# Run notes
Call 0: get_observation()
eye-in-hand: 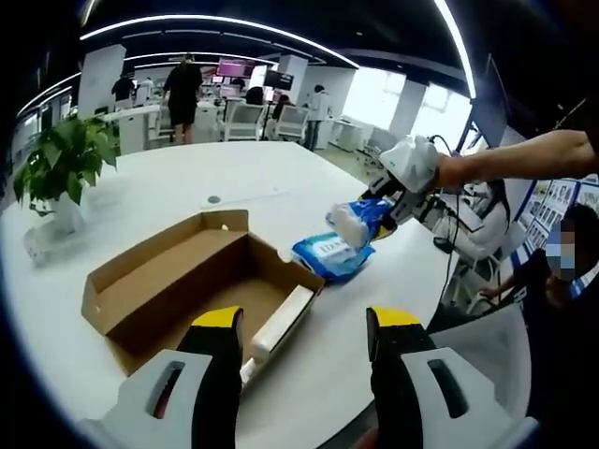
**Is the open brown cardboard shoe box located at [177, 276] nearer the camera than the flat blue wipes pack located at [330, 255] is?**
Yep.

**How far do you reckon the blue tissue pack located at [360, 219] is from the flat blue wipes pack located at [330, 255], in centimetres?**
13.2 cm.

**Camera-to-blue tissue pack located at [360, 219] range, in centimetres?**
30.4 cm.

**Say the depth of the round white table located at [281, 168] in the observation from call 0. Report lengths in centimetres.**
81.7 cm.

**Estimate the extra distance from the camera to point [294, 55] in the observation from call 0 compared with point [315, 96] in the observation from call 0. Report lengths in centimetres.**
154.6 cm.

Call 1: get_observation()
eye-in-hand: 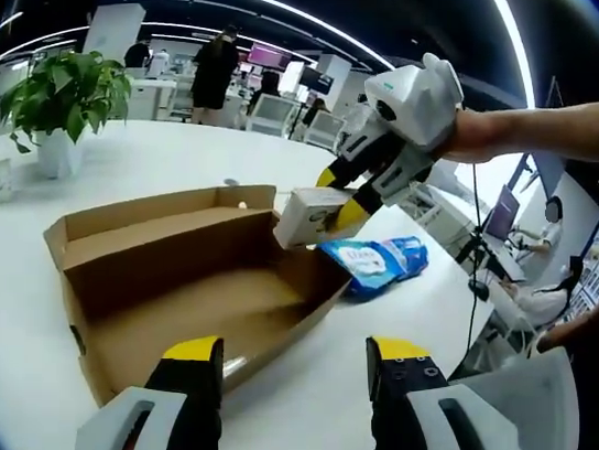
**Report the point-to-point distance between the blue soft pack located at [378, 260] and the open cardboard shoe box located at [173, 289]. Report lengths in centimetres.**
36.2 cm.

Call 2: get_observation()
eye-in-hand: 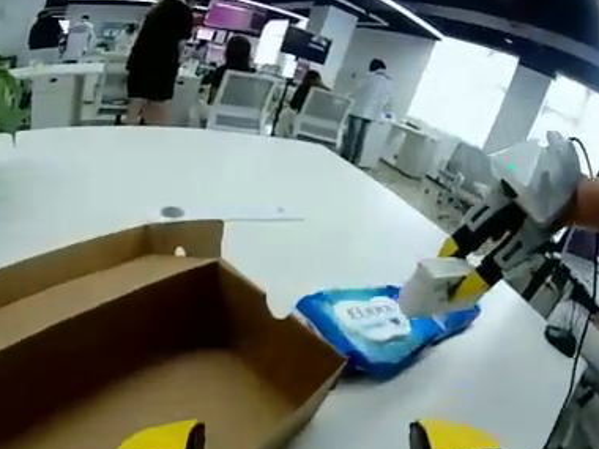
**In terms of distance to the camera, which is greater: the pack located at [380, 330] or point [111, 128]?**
Point [111, 128].

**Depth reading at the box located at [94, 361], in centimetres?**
22.0 cm.

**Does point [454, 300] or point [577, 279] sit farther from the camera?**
Point [577, 279].

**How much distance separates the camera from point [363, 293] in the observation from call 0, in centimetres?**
38.6 cm.

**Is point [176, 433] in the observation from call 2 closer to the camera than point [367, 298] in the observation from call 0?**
Yep.

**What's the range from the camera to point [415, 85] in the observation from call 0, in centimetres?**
352.5 cm.

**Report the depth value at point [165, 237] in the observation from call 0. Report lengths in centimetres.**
31.7 cm.

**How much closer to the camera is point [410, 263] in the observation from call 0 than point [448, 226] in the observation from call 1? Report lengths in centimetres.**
175.6 cm.

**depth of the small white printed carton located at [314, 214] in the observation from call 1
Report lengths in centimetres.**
21.8 cm.

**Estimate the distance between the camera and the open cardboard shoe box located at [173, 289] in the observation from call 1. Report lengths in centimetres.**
25.9 cm.

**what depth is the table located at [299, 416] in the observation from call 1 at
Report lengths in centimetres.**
18.7 cm.

